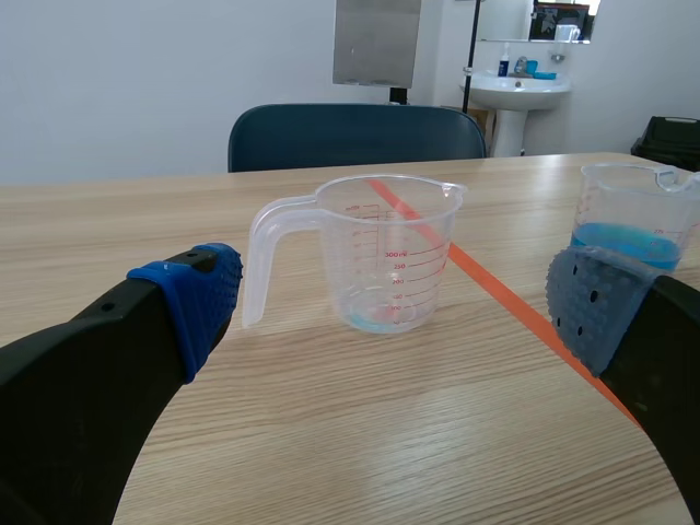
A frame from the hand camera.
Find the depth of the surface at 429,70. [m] 2.000
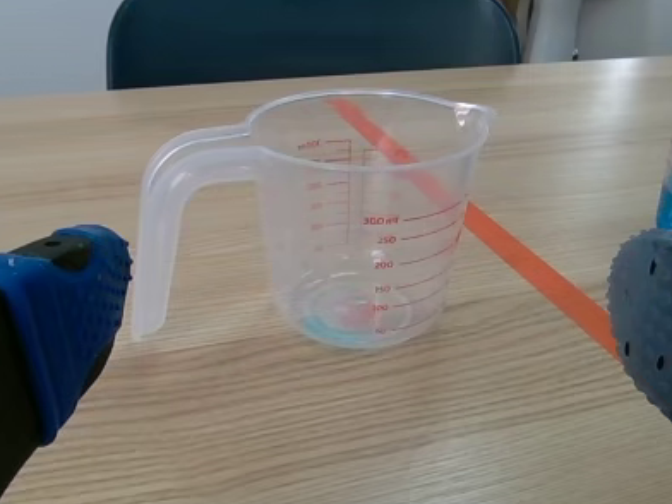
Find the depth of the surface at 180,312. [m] 0.297
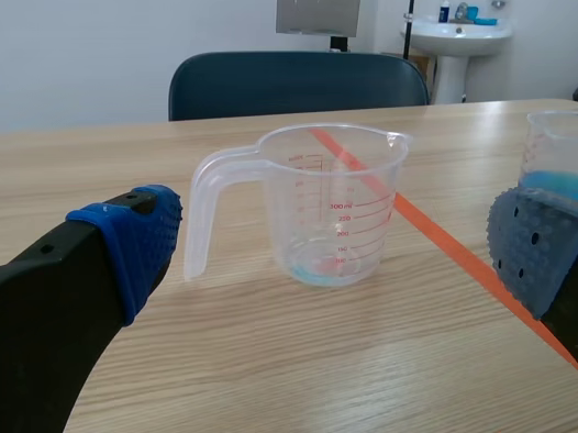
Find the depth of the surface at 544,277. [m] 0.092
